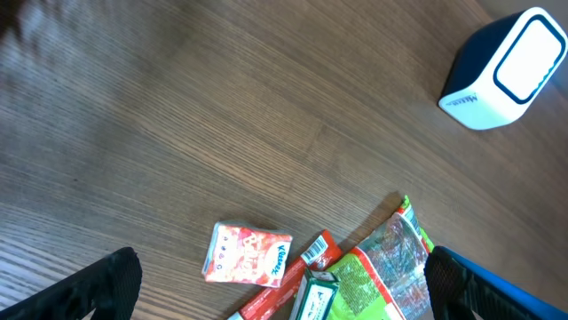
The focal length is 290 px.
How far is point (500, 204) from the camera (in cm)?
43.2
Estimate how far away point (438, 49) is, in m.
0.39
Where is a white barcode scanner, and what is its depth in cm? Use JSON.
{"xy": [511, 54], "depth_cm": 32.3}
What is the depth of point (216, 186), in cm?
28.2
